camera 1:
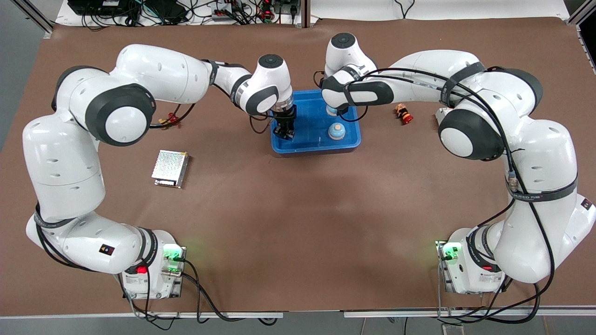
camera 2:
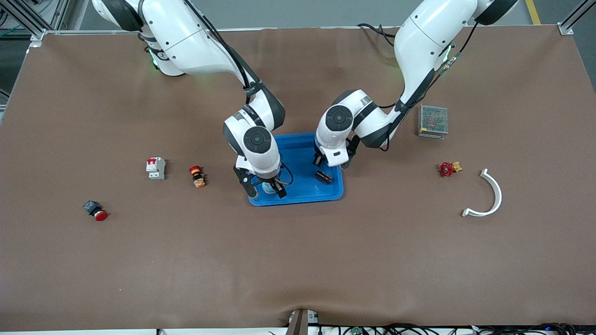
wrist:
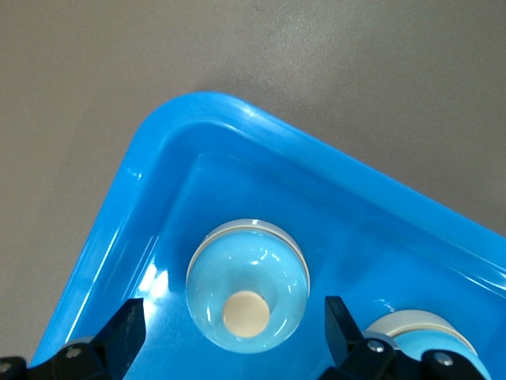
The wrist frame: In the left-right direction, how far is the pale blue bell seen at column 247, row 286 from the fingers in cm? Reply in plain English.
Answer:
The lateral shift required before the jaws line up with the pale blue bell seen at column 247, row 286 is 0.7 cm right.
